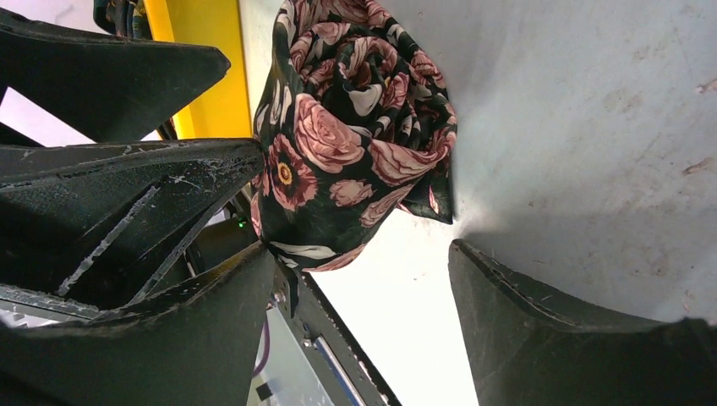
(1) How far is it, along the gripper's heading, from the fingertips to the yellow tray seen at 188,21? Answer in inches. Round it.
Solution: 7
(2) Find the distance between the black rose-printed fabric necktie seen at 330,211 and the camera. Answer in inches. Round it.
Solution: 4
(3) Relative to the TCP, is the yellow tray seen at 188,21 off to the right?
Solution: no
